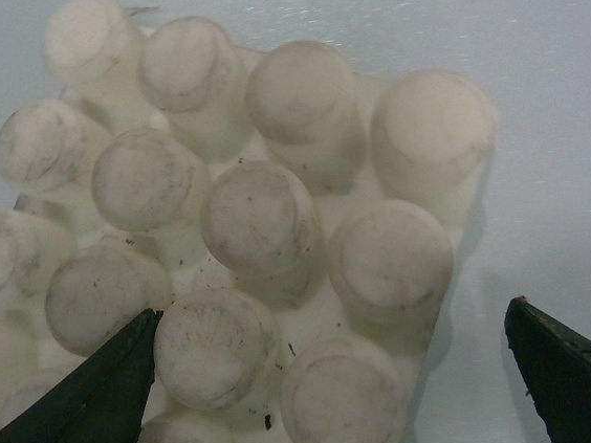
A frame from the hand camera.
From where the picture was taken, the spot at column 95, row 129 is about 11.4 centimetres away.
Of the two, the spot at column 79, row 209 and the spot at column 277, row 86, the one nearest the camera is the spot at column 277, row 86.
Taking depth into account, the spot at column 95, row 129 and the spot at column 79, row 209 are 2.4 centimetres apart.
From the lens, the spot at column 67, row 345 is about 9.9 centimetres away.
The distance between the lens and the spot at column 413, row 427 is 11.1 centimetres.
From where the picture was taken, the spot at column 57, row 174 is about 10.7 centimetres away.
